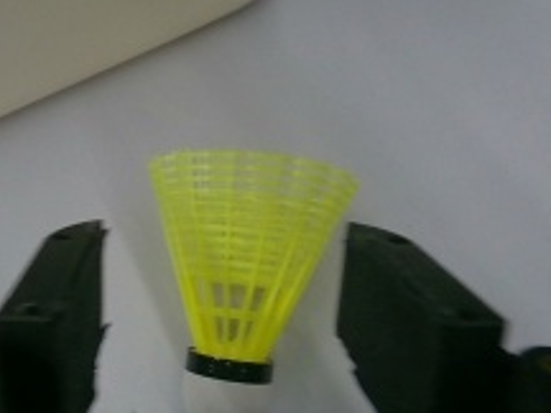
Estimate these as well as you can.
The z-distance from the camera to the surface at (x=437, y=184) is 22.1 centimetres.
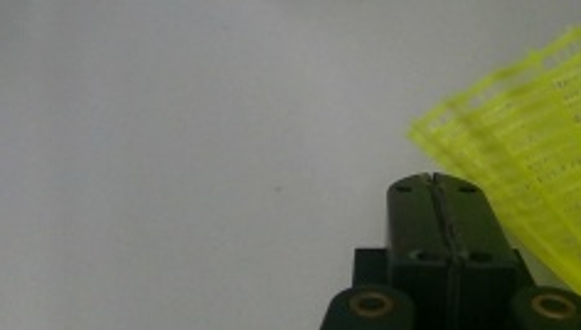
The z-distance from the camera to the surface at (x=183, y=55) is 15.9 centimetres.
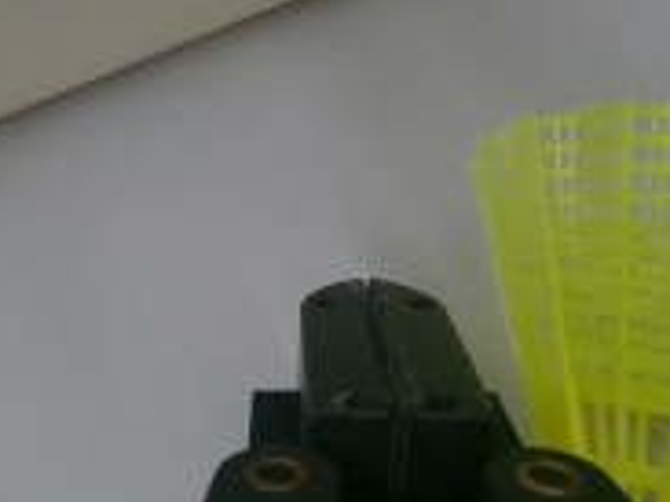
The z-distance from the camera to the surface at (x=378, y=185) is 15.8 centimetres.
